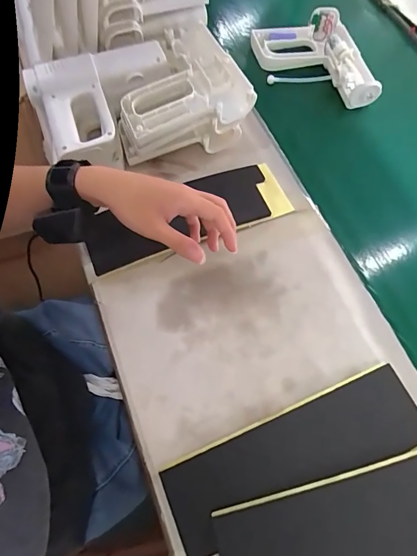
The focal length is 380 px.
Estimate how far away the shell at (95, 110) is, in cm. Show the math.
Opposite edges: (22, 72), (171, 72)
True span ≈ 21.8 cm
Span in pixels = 171 - 22 = 149 px
Depth = focal length × true span / span in pixels = 380 × 21.8 / 149 = 55.6 cm
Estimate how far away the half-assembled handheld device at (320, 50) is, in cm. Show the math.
Opposite edges: (314, 9), (362, 107)
True span ≈ 20.3 cm
Span in pixels = √((362 - 314)² + (107 - 9)²) = 109 px
Depth = focal length × true span / span in pixels = 380 × 20.3 / 109 = 70.8 cm
